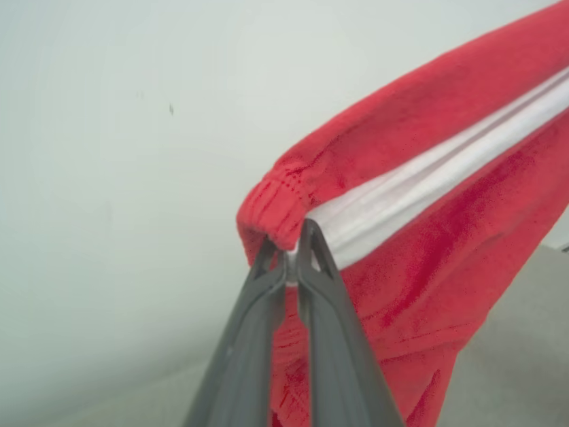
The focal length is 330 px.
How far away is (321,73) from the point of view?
0.399 metres

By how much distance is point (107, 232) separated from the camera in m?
0.358

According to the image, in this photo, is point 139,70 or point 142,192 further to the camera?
point 142,192

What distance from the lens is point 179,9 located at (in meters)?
0.306

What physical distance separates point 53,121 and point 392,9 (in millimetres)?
407

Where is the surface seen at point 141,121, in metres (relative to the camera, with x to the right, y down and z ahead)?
(-0.143, -0.092, 0.330)

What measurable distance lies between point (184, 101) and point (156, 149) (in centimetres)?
5.8

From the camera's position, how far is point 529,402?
0.313m

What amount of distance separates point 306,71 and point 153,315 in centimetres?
35.4

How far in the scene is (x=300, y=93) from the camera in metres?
0.396

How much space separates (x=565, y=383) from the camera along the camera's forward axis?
1.086 ft

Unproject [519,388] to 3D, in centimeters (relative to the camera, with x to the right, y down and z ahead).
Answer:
(22.9, 17.2, 32.7)

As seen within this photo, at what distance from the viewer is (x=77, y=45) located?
0.282 m

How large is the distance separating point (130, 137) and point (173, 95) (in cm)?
6.0

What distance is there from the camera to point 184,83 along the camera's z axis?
13.14 inches

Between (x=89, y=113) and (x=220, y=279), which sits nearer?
(x=89, y=113)

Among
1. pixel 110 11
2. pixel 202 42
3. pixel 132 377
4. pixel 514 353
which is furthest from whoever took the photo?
pixel 132 377

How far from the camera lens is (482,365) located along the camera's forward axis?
13.90 inches

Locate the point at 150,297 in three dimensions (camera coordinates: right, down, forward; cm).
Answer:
(-16.3, 10.2, 41.3)

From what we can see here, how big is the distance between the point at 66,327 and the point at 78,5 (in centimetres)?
33.1

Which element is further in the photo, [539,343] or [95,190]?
[539,343]

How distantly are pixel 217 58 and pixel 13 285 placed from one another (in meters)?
0.311

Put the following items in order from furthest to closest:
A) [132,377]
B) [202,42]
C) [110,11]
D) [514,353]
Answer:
[132,377] > [514,353] > [202,42] > [110,11]
